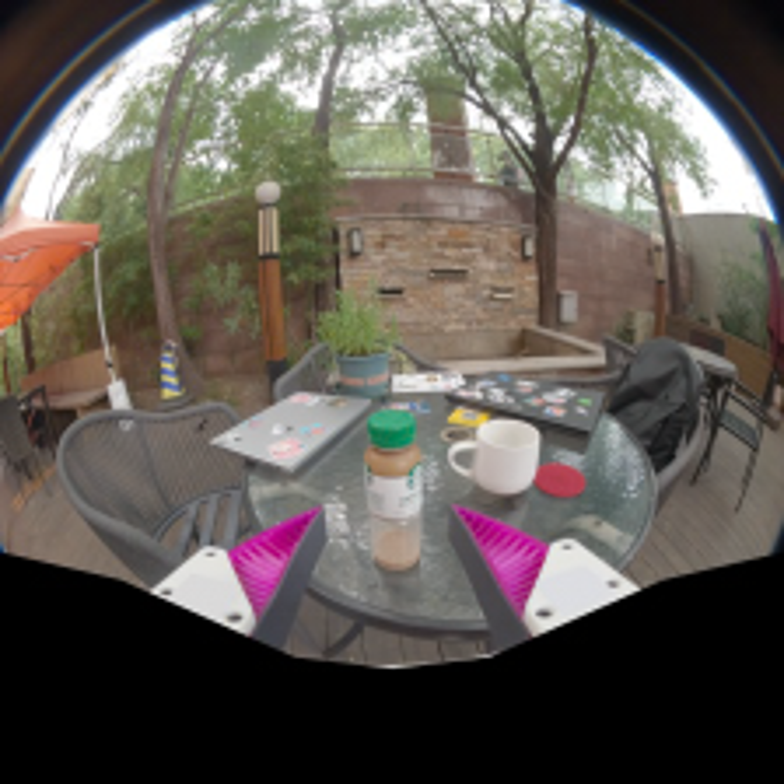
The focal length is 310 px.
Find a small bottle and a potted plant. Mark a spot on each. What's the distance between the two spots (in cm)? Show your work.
Small bottle: pixel (393, 460), depth ≈ 23.8 cm
Potted plant: pixel (362, 337), depth ≈ 73.8 cm
Difference in the image plane ≈ 19.8 cm
Depth difference = 73.8 - 23.8 = 50.0 cm
Distance = sqrt(difference in the image plane^2 + depth difference^2) = sqrt(19.8^2 + 50.0^2) = 53.8 cm
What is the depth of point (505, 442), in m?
0.43
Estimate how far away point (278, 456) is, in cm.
48.3
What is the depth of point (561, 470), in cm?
43.0
